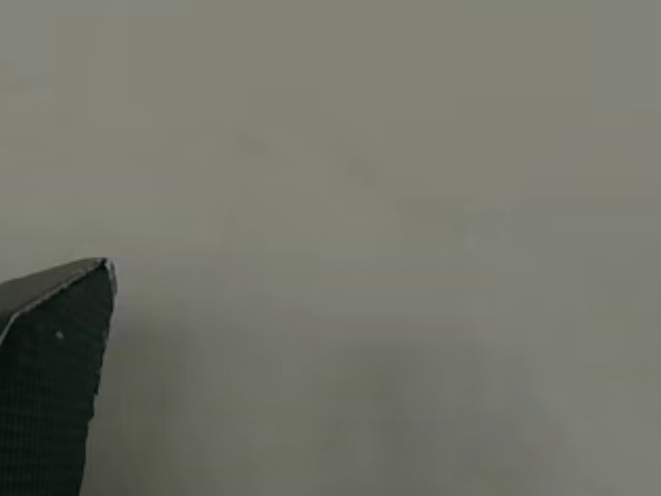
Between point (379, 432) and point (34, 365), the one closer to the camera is point (34, 365).
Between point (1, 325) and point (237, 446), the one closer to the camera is point (1, 325).
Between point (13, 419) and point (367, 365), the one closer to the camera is point (13, 419).
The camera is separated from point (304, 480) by 131 mm.
